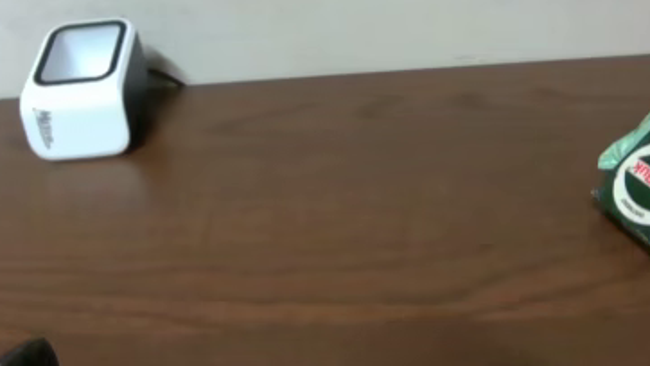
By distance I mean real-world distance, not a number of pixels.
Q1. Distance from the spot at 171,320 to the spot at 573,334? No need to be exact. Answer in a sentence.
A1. As the crow flies, the spot at 573,334 to the spot at 171,320 is 22 cm.

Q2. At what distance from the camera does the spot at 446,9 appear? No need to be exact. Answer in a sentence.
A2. In camera coordinates, the spot at 446,9 has a depth of 57 cm.

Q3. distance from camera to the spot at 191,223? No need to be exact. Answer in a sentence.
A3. The estimated depth of the spot at 191,223 from the camera is 42 cm.

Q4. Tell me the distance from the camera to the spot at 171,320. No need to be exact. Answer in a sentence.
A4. In camera coordinates, the spot at 171,320 has a depth of 34 cm.

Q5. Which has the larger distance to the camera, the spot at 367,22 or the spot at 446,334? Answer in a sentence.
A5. Of the spot at 367,22 and the spot at 446,334, the one farther from the camera is the spot at 367,22.

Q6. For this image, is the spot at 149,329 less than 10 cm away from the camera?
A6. nope

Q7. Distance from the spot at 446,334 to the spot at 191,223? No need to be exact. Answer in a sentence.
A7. In the real scene, the spot at 191,223 and the spot at 446,334 are separated by 20 cm, point to point.

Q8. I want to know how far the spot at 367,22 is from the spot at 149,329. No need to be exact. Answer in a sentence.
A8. Measured point to point, the spot at 367,22 and the spot at 149,329 are 37 cm apart.

